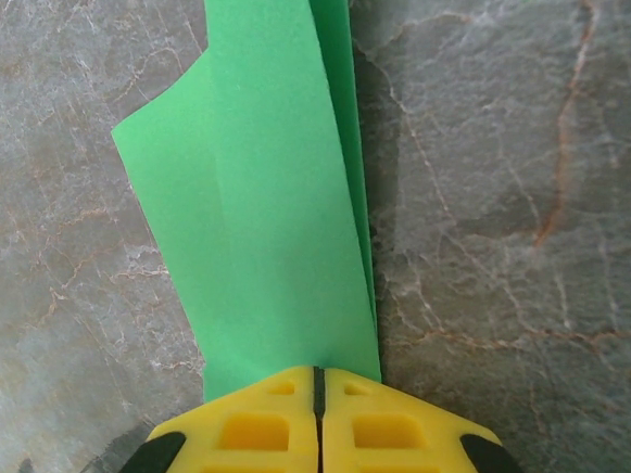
<question>depth of the green paper plane located at (281, 219)</question>
<answer>Approx. 8.3 cm.</answer>
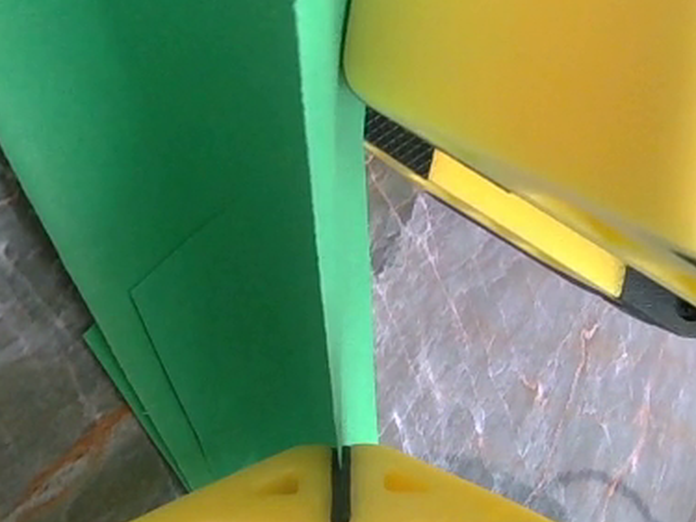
<question>depth of the paper plane located at (138, 45)</question>
<answer>Approx. 7.8 cm.</answer>
